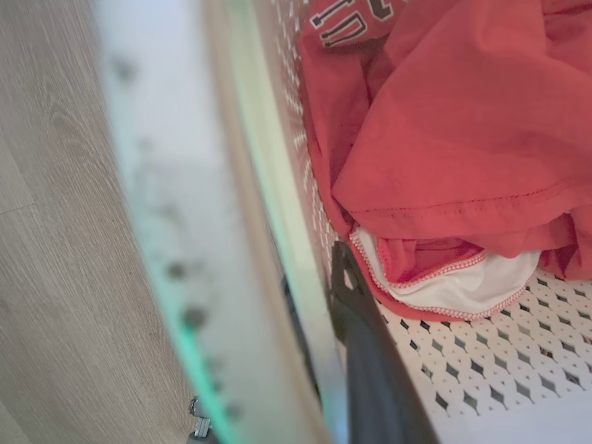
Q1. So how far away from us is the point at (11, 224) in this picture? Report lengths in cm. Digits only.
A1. 40.2

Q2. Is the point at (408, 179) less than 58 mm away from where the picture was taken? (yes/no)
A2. no

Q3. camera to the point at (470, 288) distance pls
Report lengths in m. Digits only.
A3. 0.148

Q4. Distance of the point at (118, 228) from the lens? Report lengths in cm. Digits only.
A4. 40.9

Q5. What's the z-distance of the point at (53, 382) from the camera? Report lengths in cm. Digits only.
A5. 46.7

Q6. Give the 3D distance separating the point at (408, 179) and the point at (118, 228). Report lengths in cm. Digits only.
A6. 39.5

